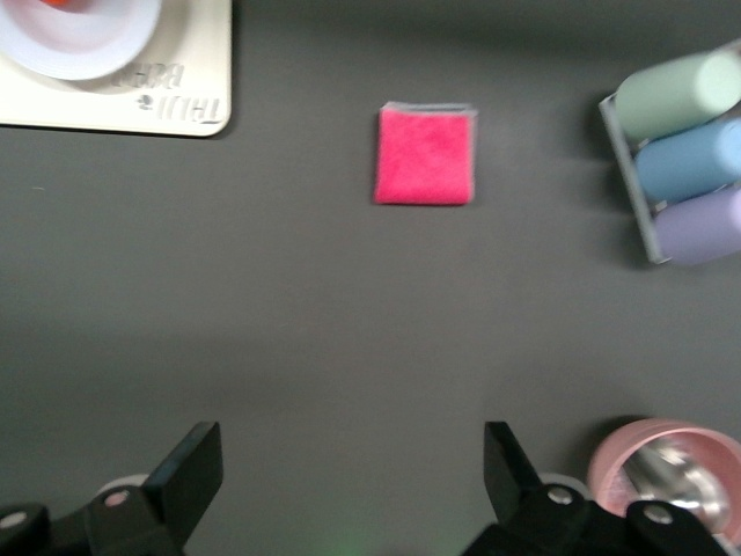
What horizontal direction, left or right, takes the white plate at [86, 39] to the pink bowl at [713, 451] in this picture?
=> right
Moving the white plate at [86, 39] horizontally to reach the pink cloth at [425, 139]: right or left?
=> right
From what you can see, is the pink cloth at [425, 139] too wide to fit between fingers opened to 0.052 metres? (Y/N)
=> Y
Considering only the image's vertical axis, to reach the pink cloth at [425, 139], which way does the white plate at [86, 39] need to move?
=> down
